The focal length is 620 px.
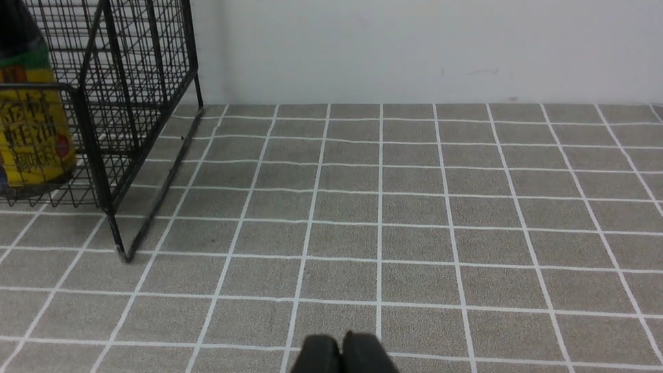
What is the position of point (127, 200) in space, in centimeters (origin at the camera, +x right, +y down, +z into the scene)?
(-15.5, 1.0, 47.1)

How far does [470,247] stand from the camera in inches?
16.68

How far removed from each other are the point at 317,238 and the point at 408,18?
25.4 centimetres

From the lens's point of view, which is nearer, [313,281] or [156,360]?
[156,360]

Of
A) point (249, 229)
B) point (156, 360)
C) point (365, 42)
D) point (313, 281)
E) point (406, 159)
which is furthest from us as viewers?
point (365, 42)

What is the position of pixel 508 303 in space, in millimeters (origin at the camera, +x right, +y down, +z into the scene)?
(107, 71, 376)

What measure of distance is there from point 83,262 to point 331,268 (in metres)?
0.165

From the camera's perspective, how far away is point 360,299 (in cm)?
37.9

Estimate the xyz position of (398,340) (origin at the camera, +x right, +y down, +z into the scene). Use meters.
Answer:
(0.038, 0.087, 0.349)

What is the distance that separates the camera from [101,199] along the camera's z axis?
0.380 meters

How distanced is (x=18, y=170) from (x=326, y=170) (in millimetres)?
227

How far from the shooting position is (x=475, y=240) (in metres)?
0.431

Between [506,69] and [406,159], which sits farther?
[506,69]

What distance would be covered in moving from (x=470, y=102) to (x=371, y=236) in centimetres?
24.9

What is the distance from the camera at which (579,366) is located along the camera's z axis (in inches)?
13.18

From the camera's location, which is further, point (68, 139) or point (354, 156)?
point (354, 156)

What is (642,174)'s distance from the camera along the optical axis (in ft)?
1.658

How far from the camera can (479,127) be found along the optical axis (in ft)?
1.886

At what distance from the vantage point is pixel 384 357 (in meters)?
0.102

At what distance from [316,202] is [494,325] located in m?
0.169

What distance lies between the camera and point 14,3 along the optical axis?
38.4 centimetres

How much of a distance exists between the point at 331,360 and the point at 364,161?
429mm

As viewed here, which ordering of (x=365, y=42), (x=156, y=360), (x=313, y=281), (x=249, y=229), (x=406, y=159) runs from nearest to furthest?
(x=156, y=360), (x=313, y=281), (x=249, y=229), (x=406, y=159), (x=365, y=42)
